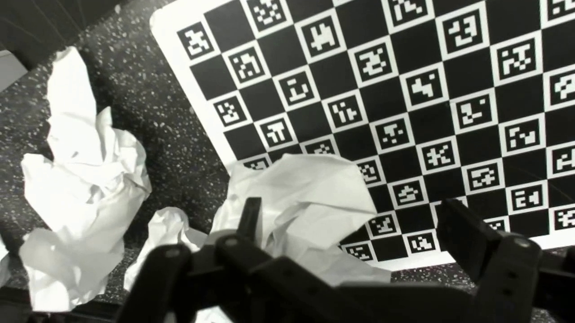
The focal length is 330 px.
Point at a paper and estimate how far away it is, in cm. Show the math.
Position in the image: (86, 189)
Endpoints: (83, 303), (88, 80)
Apparent size = sqrt((88 - 83)^2 + (303 - 80)^2) = 223 px
Actual size ≈ 13.9 cm
Distance = focal length * actual size / apparent size = 330 * 13.9 / 223 = 20.6 cm
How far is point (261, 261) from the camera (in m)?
0.100
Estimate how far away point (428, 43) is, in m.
0.150
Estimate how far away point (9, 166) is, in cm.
25.1
